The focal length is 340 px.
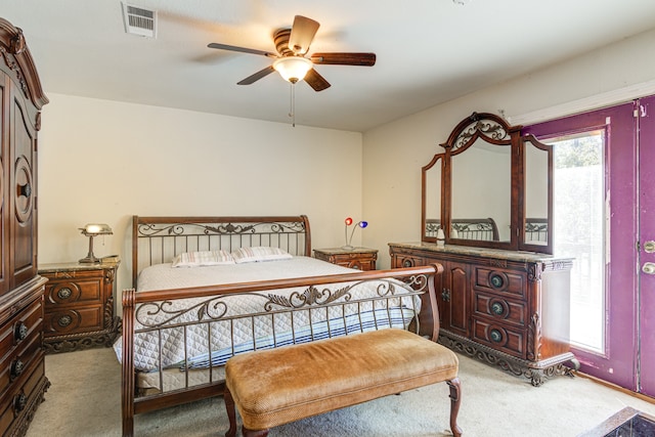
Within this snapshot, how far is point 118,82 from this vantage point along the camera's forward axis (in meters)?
3.46

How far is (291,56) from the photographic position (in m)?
2.43

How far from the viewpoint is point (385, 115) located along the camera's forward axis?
462cm

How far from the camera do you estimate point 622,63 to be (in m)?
2.59

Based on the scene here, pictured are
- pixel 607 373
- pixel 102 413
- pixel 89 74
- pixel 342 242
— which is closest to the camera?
pixel 102 413

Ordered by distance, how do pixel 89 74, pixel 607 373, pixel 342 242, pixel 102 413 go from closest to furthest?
pixel 102 413 < pixel 607 373 < pixel 89 74 < pixel 342 242

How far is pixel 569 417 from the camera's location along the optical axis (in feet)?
7.36

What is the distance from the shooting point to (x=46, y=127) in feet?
12.3

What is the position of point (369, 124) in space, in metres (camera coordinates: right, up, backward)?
(0.63, 1.40, -5.11)

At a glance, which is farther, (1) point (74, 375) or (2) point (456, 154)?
(2) point (456, 154)

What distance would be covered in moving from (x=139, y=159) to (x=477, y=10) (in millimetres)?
3837

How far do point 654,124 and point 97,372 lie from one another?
15.5 feet

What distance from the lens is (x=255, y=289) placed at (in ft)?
6.53

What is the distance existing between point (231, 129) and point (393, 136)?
226 cm

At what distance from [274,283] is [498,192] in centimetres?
252

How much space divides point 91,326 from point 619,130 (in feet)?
16.2

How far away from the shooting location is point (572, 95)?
288cm

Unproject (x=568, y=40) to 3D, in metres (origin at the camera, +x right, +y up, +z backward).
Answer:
(1.82, 1.34, -2.59)

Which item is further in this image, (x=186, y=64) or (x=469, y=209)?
(x=469, y=209)

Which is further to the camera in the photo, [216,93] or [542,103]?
[216,93]

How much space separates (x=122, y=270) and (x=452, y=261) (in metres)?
3.75

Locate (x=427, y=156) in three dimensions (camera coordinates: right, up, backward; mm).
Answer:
(1257, 786, -4316)

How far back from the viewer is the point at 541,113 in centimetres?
308
